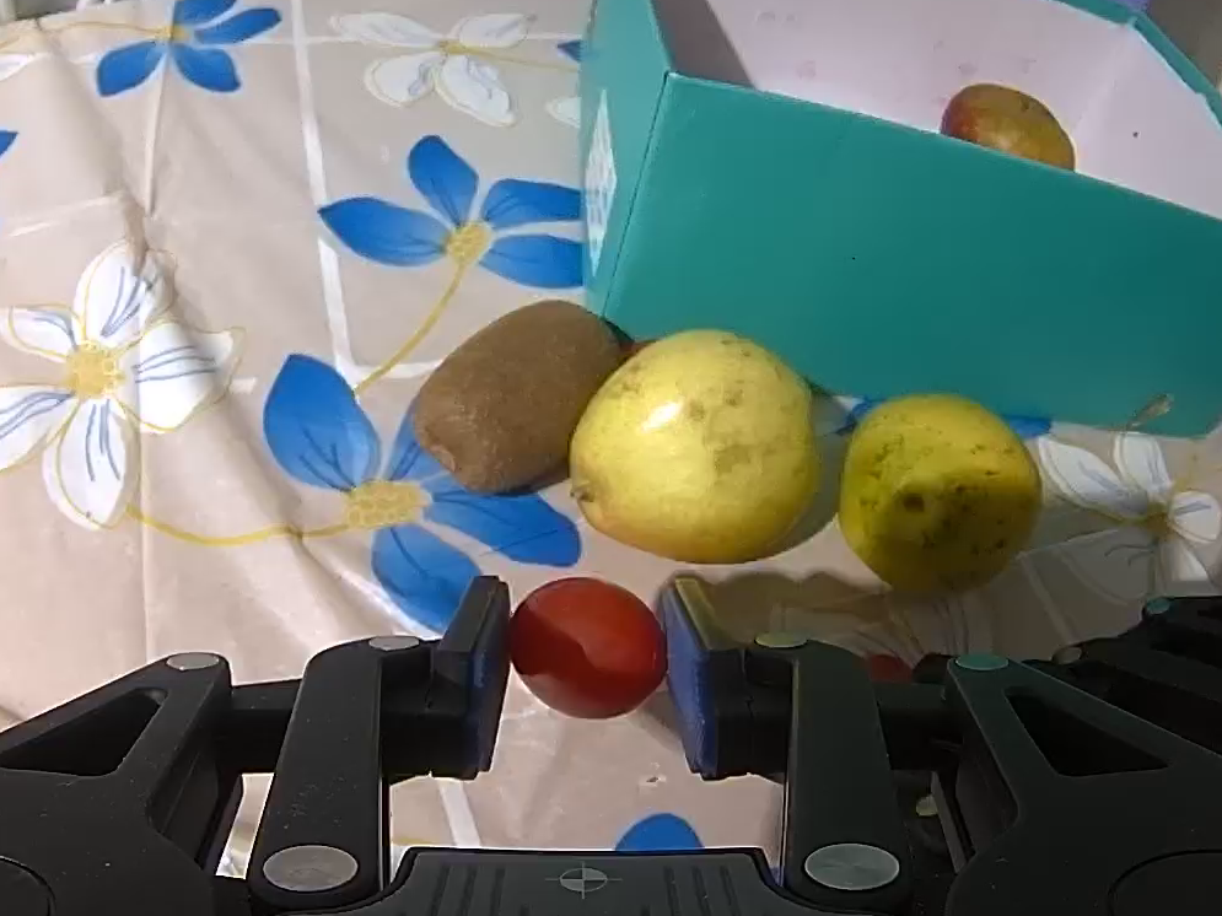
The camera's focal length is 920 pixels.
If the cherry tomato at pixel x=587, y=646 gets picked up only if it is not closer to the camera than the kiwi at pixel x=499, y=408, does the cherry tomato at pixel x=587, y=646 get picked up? no
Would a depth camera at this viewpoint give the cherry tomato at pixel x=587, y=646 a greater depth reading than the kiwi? no
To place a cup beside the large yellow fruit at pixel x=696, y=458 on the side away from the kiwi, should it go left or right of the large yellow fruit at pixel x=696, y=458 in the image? right
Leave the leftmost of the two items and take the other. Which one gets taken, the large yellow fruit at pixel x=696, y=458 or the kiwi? the large yellow fruit
